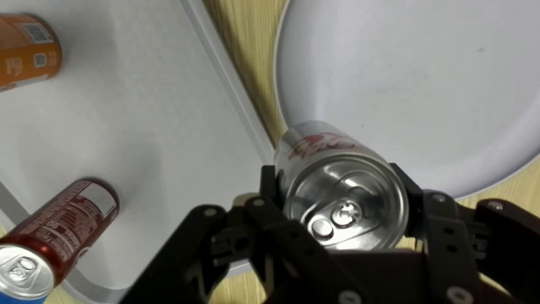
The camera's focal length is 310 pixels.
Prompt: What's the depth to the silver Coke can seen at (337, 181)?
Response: 137 mm.

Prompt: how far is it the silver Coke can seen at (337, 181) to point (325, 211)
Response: 15 mm.

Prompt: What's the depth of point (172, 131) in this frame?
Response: 298 mm.

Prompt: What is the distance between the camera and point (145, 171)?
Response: 316 mm.

